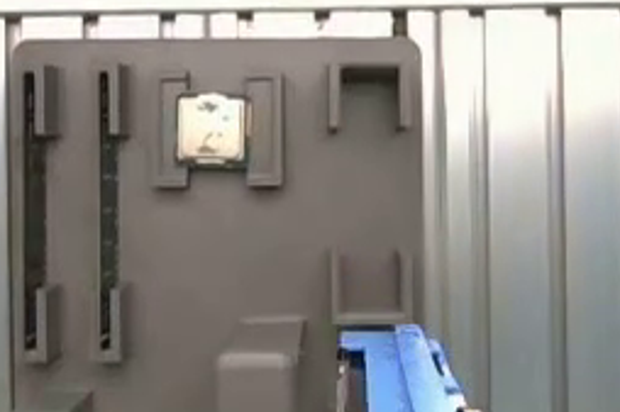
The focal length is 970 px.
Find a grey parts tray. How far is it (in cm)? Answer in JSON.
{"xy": [218, 196], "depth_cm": 48.8}
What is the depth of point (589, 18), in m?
0.504
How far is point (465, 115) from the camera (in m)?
0.502
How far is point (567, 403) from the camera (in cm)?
50.2
